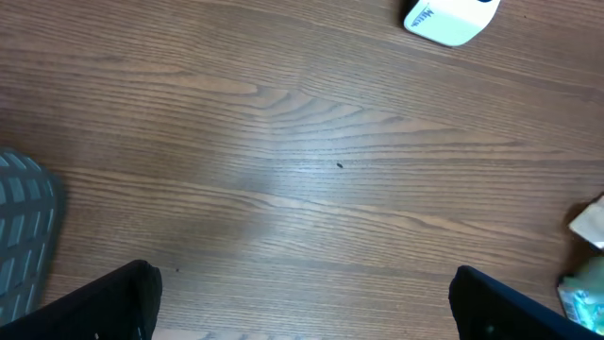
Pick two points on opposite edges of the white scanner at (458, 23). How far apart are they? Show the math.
Actual span ≈ 9.4 cm
Edges: (404, 23), (488, 23)
Span in pixels = 488 - 404 = 84 px
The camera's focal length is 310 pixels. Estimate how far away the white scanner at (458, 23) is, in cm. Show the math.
Distance from the camera = focal length × actual span / span in pixels = 310 × 9.4 / 84 = 34.7 cm
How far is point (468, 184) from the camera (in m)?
0.409
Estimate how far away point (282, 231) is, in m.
0.359
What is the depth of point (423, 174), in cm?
39.6
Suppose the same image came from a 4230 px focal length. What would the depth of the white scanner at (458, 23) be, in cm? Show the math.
Distance from the camera = focal length × actual span / span in pixels = 4230 × 9.4 / 84 = 473.4 cm
